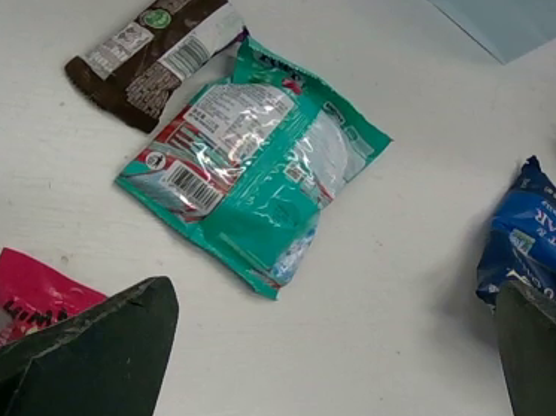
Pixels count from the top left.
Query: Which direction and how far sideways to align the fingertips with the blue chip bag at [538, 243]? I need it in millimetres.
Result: About 165 mm to the right, I think.
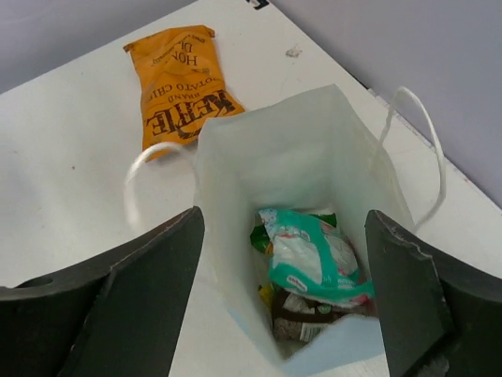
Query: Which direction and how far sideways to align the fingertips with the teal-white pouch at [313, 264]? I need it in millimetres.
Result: About 20 mm to the right, I think.
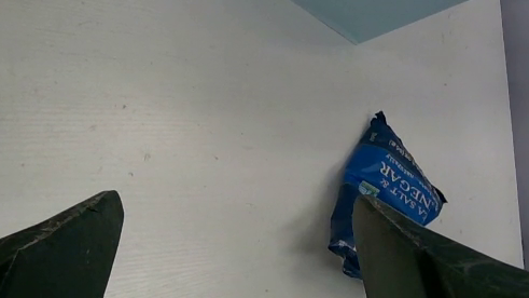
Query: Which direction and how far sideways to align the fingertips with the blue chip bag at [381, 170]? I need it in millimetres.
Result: About 147 mm to the right, I think.
